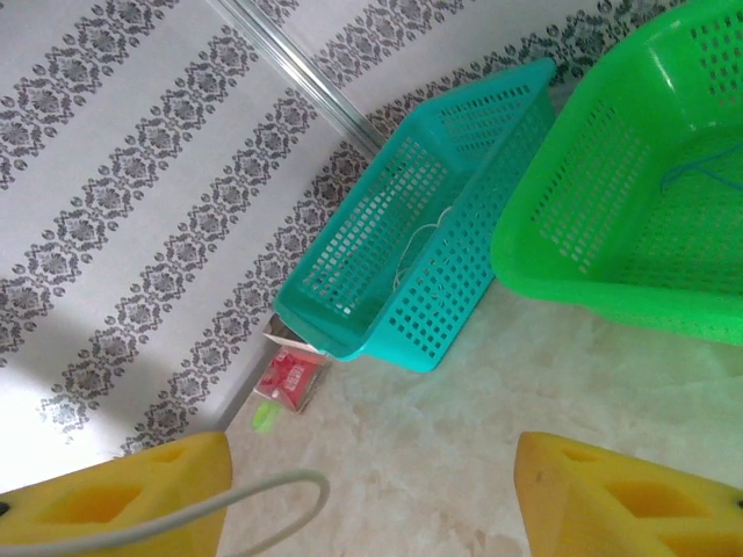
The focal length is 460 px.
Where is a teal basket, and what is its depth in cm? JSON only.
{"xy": [365, 281], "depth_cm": 62.7}
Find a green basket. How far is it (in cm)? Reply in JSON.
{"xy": [592, 234], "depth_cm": 36.8}
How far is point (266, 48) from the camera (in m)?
0.753
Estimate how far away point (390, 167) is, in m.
0.628
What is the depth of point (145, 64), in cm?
68.0
